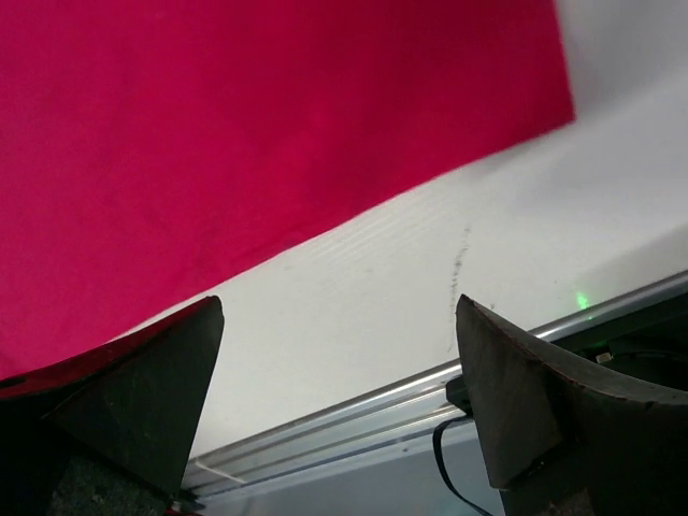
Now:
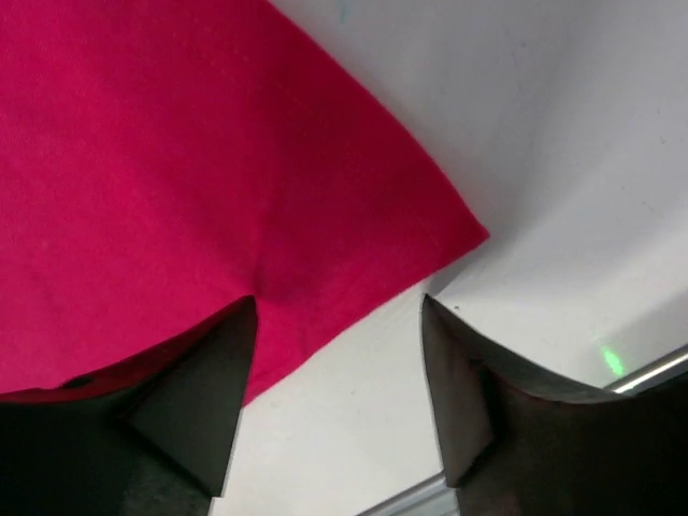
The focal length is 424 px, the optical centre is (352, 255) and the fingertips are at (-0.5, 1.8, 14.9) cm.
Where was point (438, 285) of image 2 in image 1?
[482, 171]
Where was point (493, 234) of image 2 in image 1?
[578, 119]
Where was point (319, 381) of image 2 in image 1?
[344, 249]
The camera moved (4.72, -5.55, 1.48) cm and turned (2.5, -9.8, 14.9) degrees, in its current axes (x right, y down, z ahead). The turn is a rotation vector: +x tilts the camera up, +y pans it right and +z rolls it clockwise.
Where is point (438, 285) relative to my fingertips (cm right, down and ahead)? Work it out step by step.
In image 1: (482, 171)
Lens distortion: small
Corrected for the turn = (482, 171) rotated by (-2.5, 9.8, -14.9) degrees = (538, 143)
Shift in y = 143 − 285 = -142 px
Pixels from centre = 143 − 255 = -112 px
Depth = (focal length × move down − pixels from centre × move ahead) / shift = (424 × (-5.55) − (-112) × 1.48) / (-142) = (-2353.2 − (-165.76)) / (-142) = -2187.44 / (-142) = 15.4 cm
Right of the camera = (x − centre x) × depth / focal length = (438 − 352) × 15.4 / 424 = 3.1 cm
Down from the camera = (y − centre y) × depth / focal length = (285 − 255) × 15.4 / 424 = 1.1 cm
From the fingertips = (right, down, depth) − fingertips = (3.1, 1.1, 15.4) − (-0.5, 1.8, 14.9) = (3.6, -0.7, 0.5) cm
Between the fingers? maybe
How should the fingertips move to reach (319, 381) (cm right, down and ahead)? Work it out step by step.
In image 1: (344, 249)
Lens distortion: small
Corrected for the turn = (344, 249) rotated by (-2.5, 9.8, -14.9) degrees = (417, 260)
Shift in y = 260 − 381 = -121 px
Pixels from centre = 260 − 255 = 5 px
Depth = (focal length × move down − pixels from centre × move ahead) / shift = (424 × (-5.55) − 5 × 1.48) / (-121) = (-2353.2 − 7.4) / (-121) = -2360.6 / (-121) = 19.5 cm
Right of the camera = (x − centre x) × depth / focal length = (319 − 352) × 19.5 / 424 = -1.5 cm
Down from the camera = (y − centre y) × depth / focal length = (381 − 255) × 19.5 / 424 = 5.8 cm
From the fingertips = (right, down, depth) − fingertips = (-1.5, 5.8, 19.5) − (-0.5, 1.8, 14.9) = (-1.0, 4.0, 4.6) cm
Between the fingers? no
